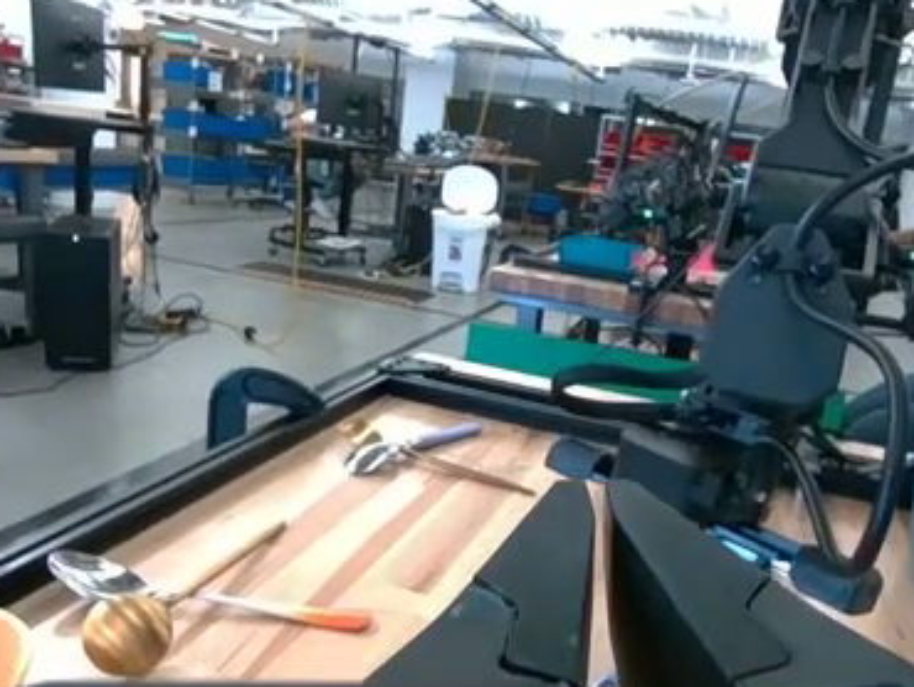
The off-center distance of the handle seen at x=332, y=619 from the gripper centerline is 11.7 centimetres to the left.
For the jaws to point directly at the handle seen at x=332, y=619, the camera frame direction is down.
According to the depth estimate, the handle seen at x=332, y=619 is 43.5 centimetres from the camera.
